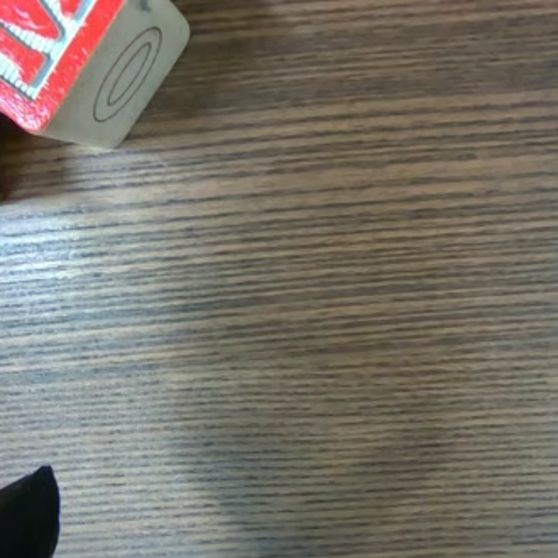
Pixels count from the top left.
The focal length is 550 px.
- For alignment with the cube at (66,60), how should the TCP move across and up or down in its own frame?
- Translate 1.5 inches to the left and 2.8 inches up.
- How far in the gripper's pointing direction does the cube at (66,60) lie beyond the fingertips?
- 0.7 inches along the approach axis.
